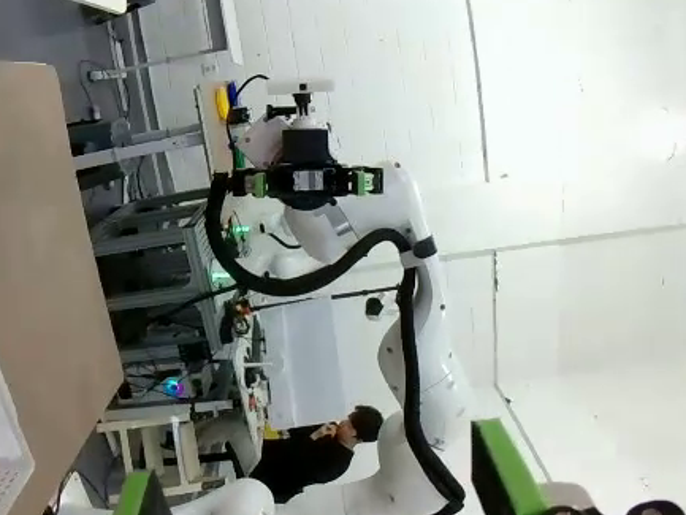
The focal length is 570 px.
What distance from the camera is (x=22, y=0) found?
86.66 inches

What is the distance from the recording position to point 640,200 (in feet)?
12.945

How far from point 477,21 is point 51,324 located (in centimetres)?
354.1

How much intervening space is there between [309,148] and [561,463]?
3463mm

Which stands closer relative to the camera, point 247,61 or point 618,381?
point 247,61

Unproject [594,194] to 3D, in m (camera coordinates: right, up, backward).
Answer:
(1.851, 0.478, -3.944)

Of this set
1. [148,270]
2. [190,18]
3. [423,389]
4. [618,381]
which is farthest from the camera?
[618,381]

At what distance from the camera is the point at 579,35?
3.596 meters

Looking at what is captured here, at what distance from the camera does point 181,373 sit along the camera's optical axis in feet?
9.037

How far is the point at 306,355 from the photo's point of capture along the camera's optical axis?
2481 millimetres

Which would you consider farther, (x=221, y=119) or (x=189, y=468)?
(x=189, y=468)

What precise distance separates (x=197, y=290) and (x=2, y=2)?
1577 millimetres

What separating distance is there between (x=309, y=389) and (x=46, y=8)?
227.6cm

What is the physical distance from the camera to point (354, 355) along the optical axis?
394.7cm

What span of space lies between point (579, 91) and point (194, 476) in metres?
3.504

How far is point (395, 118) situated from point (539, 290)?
1675 millimetres

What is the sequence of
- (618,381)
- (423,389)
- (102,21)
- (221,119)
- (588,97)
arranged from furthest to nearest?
(618,381)
(588,97)
(102,21)
(221,119)
(423,389)

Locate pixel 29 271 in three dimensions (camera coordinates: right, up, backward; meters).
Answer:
(-0.442, -0.016, -0.730)

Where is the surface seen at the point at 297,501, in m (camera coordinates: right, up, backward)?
(-0.073, -0.408, -0.903)

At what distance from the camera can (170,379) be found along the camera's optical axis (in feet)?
9.047

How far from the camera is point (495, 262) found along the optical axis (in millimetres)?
4101

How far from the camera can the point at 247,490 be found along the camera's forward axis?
36.05 inches
